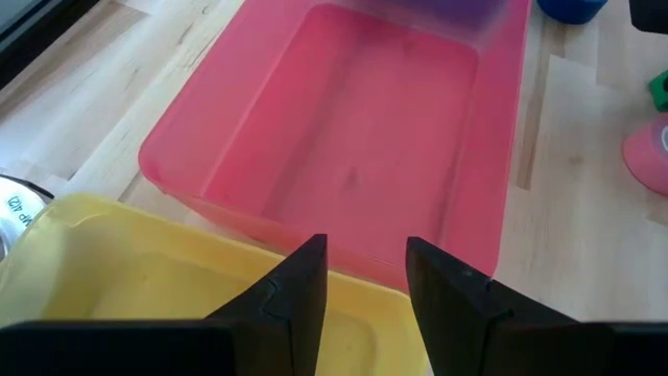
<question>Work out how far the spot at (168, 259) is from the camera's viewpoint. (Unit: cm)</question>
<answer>21.2 cm</answer>
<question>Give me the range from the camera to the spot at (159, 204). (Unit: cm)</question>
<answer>23.0 cm</answer>
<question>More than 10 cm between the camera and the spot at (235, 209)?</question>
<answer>yes</answer>
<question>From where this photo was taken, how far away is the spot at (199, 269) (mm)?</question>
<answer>212 mm</answer>
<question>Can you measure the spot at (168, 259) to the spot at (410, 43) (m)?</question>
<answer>0.266 m</answer>
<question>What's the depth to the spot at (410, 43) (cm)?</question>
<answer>30.7 cm</answer>
